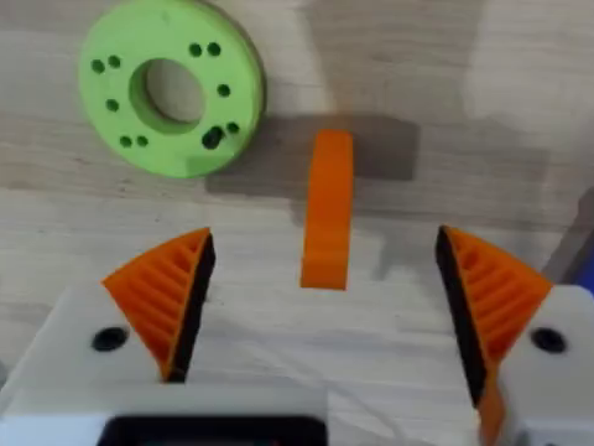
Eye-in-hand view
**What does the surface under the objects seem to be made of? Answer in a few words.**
Wood, or a wood-look material

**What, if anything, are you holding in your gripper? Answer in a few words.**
Nothing

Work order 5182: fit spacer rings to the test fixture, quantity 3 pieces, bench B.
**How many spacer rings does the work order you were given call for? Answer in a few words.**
3 pieces

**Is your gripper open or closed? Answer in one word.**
Open

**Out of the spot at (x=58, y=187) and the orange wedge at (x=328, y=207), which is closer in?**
the orange wedge at (x=328, y=207)

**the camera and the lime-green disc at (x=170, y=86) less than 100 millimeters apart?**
no

